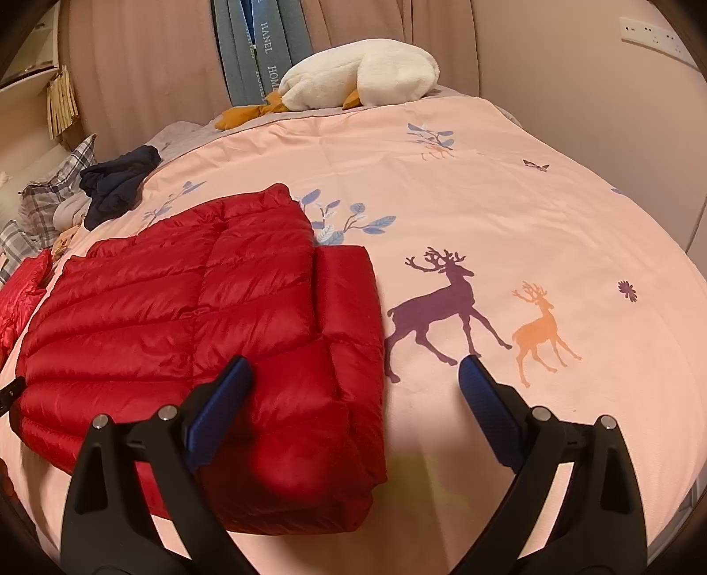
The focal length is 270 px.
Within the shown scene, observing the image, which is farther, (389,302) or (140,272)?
(389,302)

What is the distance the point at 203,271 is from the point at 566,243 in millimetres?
319

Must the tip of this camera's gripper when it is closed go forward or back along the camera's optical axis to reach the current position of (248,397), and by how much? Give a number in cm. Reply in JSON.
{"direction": "back", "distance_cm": 2.5}

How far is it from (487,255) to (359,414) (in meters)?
0.179

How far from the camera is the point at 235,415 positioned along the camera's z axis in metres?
0.089

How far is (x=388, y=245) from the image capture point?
251 mm

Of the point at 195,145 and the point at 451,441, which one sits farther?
the point at 195,145

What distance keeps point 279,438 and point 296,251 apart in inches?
4.17

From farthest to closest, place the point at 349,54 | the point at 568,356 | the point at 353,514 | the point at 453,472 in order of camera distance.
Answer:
the point at 349,54 > the point at 568,356 > the point at 453,472 > the point at 353,514

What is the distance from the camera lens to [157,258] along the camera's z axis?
152mm

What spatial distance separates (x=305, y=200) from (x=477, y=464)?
343 mm

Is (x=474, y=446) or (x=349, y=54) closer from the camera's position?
(x=474, y=446)

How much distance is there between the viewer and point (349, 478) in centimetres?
8.4

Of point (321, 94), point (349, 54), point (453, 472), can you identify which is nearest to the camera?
point (453, 472)

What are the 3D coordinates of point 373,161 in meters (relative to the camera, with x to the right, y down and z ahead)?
(0.032, -0.199, 0.420)

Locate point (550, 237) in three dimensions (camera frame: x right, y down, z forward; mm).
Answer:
(203, -45, 225)

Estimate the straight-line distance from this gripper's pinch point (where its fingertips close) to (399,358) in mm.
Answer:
45

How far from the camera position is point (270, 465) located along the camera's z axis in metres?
0.084

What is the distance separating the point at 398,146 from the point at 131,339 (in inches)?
19.43

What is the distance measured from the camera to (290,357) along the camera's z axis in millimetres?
119

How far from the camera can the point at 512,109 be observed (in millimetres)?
926

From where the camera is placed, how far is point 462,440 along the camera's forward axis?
119mm

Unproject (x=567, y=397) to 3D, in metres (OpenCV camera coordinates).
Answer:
(0.132, 0.072, 0.119)

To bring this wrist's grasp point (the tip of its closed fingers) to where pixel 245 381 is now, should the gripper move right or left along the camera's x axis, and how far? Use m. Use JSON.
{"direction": "left", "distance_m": 0.047}

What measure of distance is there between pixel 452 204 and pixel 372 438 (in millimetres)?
264

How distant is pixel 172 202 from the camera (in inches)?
19.15

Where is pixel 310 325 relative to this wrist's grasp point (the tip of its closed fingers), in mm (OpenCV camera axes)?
(-22, -15, 0)
